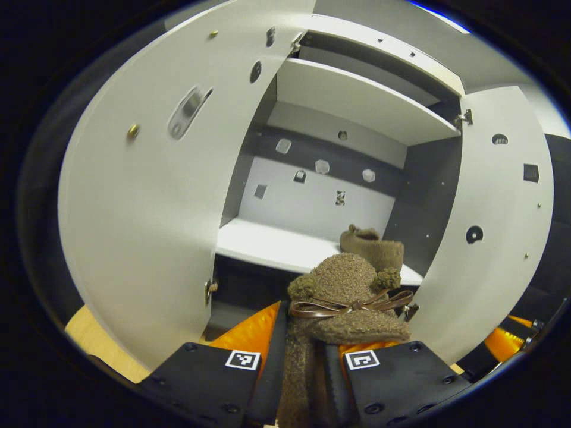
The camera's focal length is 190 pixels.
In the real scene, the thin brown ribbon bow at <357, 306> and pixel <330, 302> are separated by 16 millimetres, point to point.
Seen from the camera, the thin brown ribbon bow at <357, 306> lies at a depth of 85 millimetres.
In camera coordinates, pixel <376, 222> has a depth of 639 millimetres.
